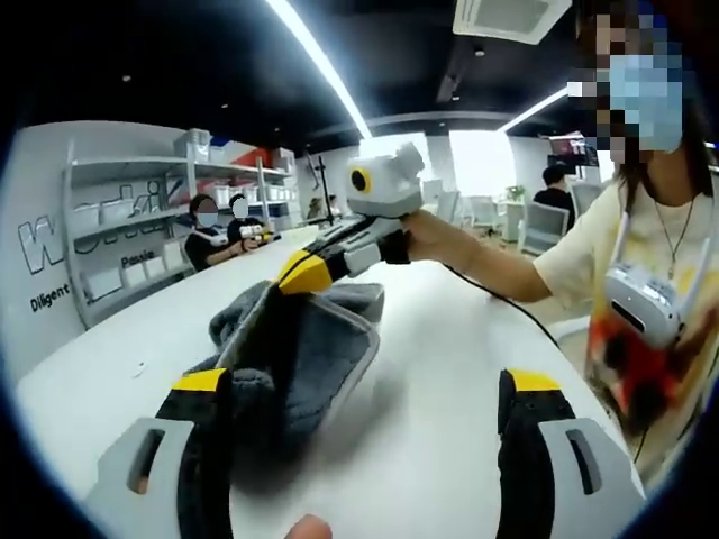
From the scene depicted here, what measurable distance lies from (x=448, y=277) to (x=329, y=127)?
5.25m

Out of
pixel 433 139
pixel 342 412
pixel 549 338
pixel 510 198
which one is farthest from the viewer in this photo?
pixel 433 139

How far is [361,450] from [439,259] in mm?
240

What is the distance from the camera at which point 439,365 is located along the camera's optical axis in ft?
0.75

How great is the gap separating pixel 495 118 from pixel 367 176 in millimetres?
5959

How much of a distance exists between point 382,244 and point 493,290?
23.0cm

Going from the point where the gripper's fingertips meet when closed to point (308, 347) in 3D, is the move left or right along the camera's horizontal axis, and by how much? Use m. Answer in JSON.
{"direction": "left", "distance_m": 0.044}

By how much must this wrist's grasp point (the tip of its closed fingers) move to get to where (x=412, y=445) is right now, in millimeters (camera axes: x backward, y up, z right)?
(-16, -81, 39)

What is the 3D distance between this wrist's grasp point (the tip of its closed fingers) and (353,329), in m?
0.06

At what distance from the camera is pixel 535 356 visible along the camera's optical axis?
0.648ft

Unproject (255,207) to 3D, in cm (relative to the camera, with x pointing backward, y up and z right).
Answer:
(-362.9, 104.8, -182.0)

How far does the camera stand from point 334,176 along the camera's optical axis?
6.20 m

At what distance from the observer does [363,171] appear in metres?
0.22

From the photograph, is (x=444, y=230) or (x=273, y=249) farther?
(x=273, y=249)

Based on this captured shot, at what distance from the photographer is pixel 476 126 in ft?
15.87

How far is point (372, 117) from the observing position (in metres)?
4.68

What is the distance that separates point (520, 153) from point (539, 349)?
7022 millimetres

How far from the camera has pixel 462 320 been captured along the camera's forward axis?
0.31m

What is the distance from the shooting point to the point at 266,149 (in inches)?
175.80

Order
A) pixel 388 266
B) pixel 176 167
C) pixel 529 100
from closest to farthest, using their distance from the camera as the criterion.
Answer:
pixel 388 266, pixel 176 167, pixel 529 100

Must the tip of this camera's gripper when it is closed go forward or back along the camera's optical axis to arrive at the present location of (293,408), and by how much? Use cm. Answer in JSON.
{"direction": "forward", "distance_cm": 3.2}

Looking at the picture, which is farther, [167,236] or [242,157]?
[242,157]

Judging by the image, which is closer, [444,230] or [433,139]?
[444,230]

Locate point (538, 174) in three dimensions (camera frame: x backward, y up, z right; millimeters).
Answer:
(-4896, 2629, 4855)

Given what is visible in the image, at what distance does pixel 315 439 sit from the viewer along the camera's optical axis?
0.15 meters

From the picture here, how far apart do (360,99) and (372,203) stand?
15.364 ft

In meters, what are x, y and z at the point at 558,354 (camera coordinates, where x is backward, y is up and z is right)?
(-0.186, -0.095, 0.217)
